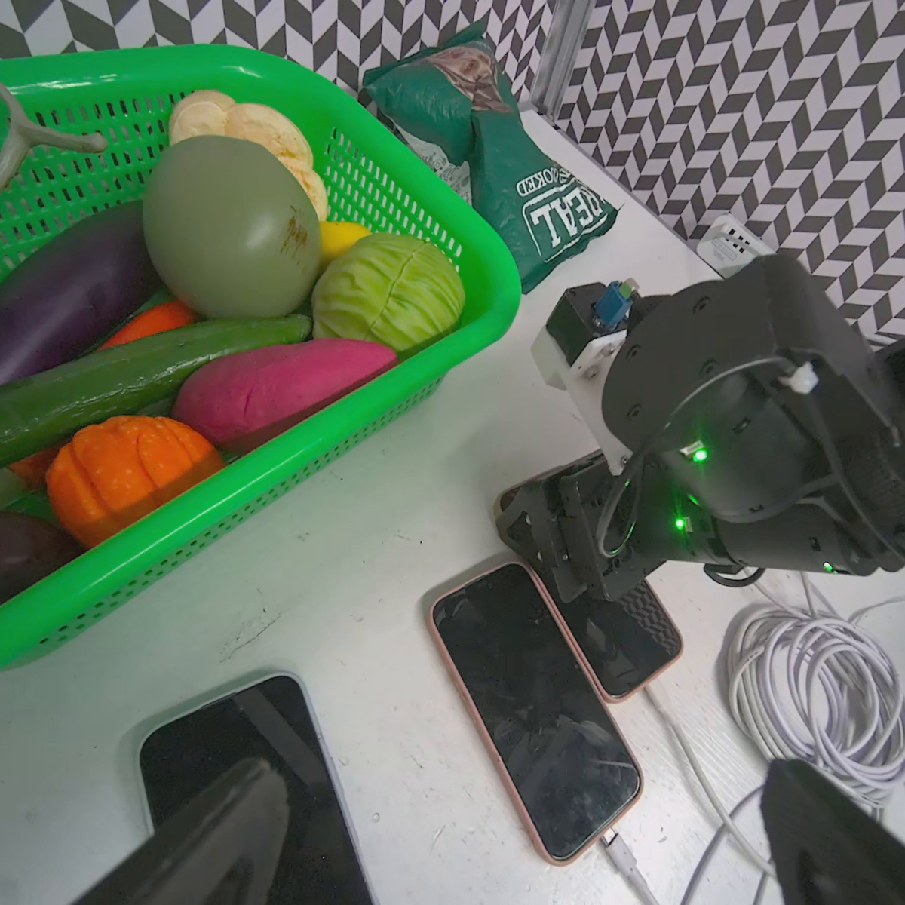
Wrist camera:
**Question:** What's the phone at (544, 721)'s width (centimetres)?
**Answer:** Side to side, the width of the phone at (544, 721) is about 7.2 centimeters.

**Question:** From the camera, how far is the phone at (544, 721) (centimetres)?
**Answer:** The camera is separated from the phone at (544, 721) by 28.6 centimeters.

